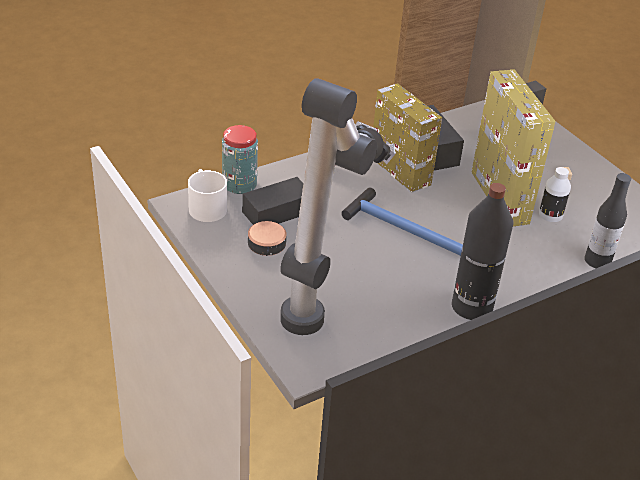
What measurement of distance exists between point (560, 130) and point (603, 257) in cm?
55.3

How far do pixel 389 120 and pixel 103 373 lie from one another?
4.240 feet

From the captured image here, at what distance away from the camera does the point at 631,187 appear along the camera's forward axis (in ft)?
8.000

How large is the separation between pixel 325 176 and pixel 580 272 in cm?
71.4

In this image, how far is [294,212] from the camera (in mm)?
2257

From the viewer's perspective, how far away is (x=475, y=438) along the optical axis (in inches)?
80.54

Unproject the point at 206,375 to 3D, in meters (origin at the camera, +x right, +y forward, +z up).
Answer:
(-0.216, 1.888, -0.258)

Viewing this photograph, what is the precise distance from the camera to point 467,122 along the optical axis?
8.602ft

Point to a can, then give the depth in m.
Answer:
(267,238), 2.156 m

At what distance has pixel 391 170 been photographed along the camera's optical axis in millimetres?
2411

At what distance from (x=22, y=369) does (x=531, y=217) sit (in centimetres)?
165.7

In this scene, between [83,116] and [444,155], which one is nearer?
[444,155]

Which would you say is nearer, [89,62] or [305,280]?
[305,280]

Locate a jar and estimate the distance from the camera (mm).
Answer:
(240, 158), 2256 mm

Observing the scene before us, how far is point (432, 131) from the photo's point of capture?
2281 mm

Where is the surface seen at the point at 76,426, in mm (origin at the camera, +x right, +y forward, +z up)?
(-711, 2889, -544)

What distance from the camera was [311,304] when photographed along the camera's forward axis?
1960mm

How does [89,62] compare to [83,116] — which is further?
[89,62]

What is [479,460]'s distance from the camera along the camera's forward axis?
2117mm
